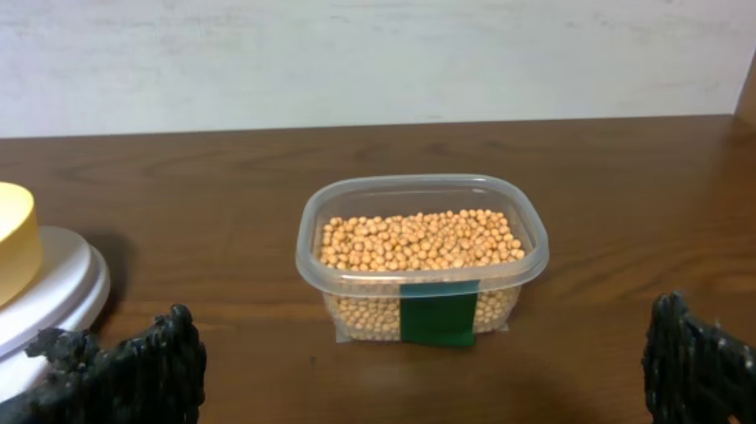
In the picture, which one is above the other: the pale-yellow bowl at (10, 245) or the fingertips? the pale-yellow bowl at (10, 245)
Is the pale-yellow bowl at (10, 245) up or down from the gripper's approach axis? down
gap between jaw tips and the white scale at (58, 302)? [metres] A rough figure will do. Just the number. 0.30
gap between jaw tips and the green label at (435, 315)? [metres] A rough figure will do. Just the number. 0.19
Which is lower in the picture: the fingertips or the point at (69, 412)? the point at (69, 412)
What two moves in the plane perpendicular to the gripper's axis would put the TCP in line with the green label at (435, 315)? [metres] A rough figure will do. right: 0.01, down: 0.11
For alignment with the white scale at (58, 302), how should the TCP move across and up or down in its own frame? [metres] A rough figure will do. left: 0.23, down: 0.11
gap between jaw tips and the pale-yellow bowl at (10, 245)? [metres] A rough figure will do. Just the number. 0.30
